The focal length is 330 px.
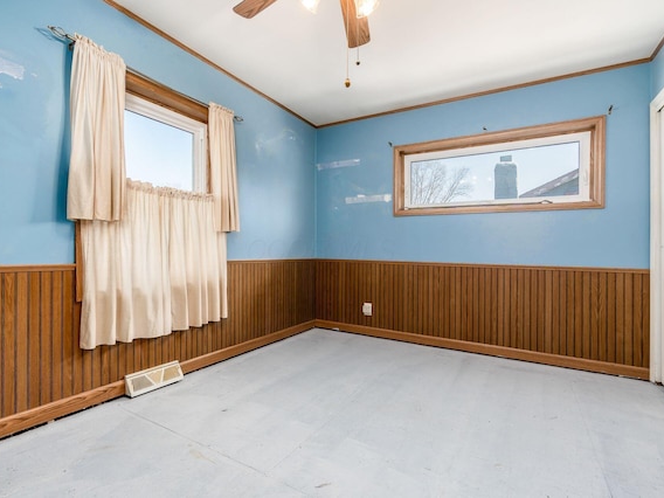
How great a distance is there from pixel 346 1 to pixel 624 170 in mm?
2633

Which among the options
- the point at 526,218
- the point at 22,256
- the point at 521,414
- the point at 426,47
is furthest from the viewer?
the point at 526,218

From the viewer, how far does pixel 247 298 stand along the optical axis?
3229 mm

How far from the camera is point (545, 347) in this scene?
9.90ft

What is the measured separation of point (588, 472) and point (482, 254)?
2.04m

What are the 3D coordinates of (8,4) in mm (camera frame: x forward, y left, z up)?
(1670, 1714, 1298)

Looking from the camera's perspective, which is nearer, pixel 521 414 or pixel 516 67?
pixel 521 414

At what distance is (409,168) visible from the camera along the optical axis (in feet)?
12.4

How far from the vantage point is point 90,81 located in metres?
1.92

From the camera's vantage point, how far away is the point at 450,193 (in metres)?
3.55

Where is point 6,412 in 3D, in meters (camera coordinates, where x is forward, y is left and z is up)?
(1.67, 1.73, -0.86)

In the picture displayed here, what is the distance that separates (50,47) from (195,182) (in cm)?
122

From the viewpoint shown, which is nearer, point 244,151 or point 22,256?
point 22,256

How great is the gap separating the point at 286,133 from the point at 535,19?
2421 mm

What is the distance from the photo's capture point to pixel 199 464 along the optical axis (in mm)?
1495

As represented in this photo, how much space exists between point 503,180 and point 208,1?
2917 millimetres

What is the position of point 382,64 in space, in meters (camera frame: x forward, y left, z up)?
(2.82, -0.43, 1.58)

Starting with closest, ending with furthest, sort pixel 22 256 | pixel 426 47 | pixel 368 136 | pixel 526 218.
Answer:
1. pixel 22 256
2. pixel 426 47
3. pixel 526 218
4. pixel 368 136

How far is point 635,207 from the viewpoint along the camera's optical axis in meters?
2.74

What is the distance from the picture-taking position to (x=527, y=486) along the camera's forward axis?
55.9 inches

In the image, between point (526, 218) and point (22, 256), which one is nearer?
point (22, 256)

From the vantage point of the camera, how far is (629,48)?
2574 millimetres

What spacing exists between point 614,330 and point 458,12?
2757 millimetres
